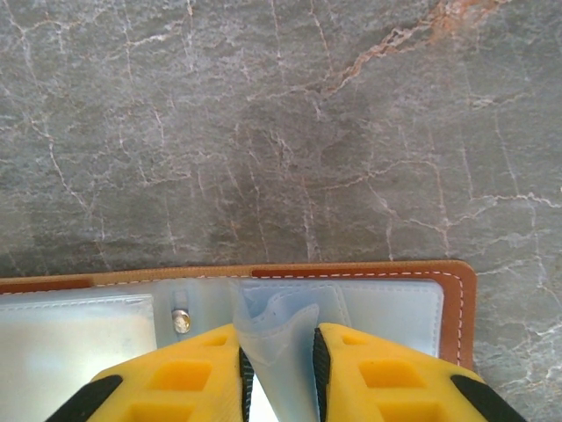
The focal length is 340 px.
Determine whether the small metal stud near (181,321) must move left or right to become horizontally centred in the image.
Right
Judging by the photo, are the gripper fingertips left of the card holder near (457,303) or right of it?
Left
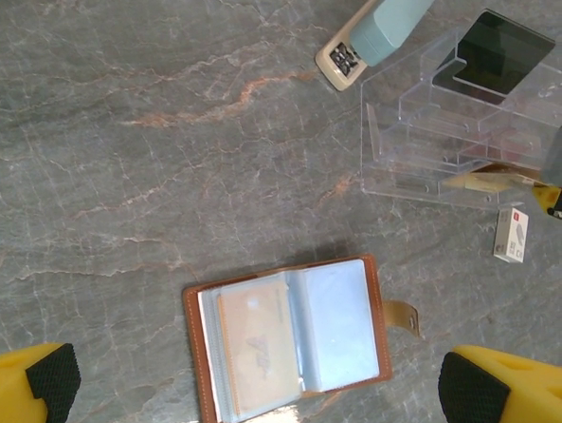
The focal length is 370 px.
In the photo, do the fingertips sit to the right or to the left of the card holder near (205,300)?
Right
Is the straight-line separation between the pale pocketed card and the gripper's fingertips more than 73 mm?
Yep
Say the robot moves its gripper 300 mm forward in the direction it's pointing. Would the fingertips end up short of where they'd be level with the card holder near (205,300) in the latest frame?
Nope
